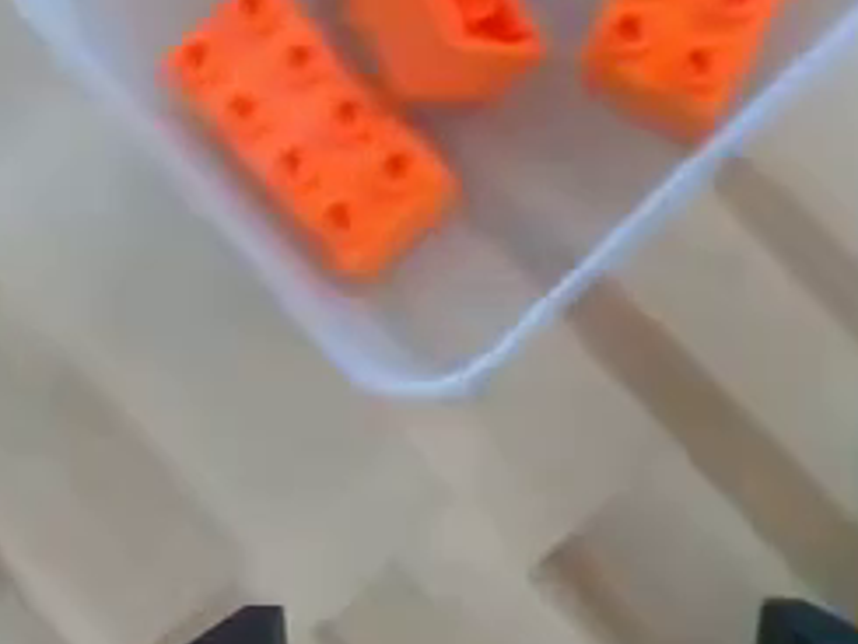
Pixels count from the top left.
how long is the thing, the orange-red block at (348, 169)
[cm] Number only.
6.6
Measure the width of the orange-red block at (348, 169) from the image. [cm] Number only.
3.0
